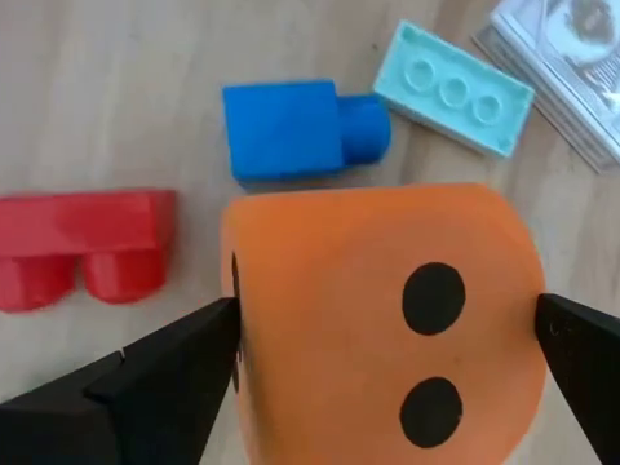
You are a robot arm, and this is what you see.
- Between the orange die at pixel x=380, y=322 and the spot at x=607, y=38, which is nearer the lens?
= orange die at pixel x=380, y=322
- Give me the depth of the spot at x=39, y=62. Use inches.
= 6.6
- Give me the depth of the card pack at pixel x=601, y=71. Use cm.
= 16.6
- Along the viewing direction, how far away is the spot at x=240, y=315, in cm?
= 9.8
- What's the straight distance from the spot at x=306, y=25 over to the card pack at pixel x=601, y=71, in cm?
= 12.6
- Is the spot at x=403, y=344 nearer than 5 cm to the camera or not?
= no
